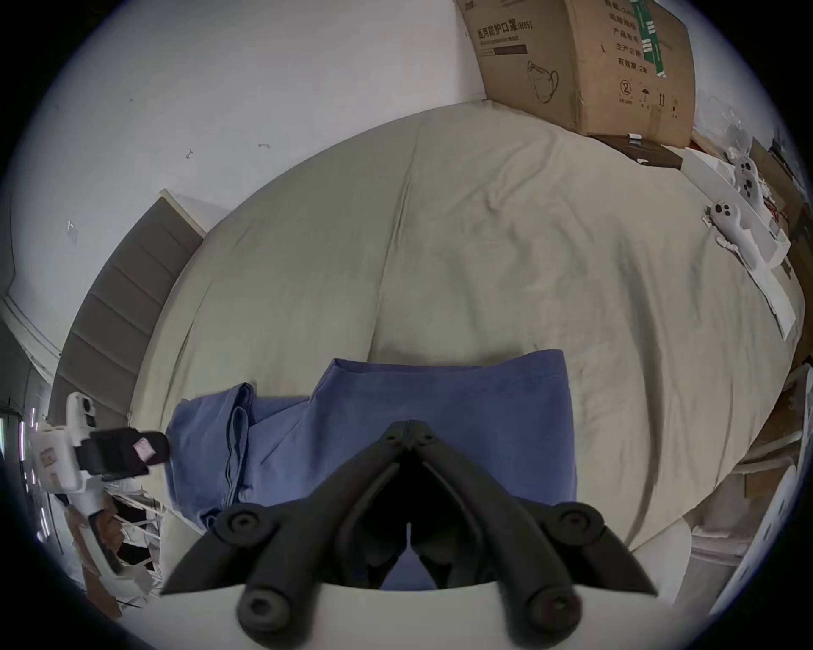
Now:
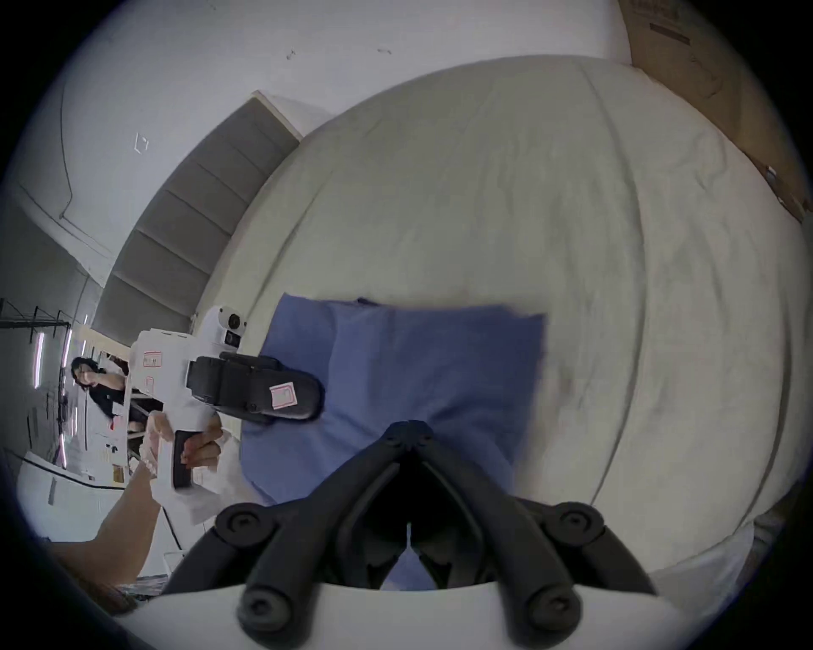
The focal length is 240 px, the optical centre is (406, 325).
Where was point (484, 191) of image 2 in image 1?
[284, 297]
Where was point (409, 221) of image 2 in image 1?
[242, 331]
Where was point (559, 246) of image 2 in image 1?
[315, 333]
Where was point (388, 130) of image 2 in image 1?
[252, 237]
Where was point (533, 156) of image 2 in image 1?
[324, 252]
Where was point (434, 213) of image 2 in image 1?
[255, 322]
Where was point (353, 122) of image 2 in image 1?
[237, 224]
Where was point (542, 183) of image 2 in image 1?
[320, 278]
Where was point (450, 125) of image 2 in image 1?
[286, 229]
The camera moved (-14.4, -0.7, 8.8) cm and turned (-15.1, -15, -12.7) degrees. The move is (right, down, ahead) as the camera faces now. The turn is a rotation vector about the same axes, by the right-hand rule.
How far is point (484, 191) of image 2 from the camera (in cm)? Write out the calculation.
Same point in image 1: (284, 297)
Lens distortion: too large to triangulate
Depth by eye: about 21.3 cm
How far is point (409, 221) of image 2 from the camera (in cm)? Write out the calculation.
Same point in image 1: (242, 331)
Lens distortion: too large to triangulate
Depth by eye: about 24.3 cm
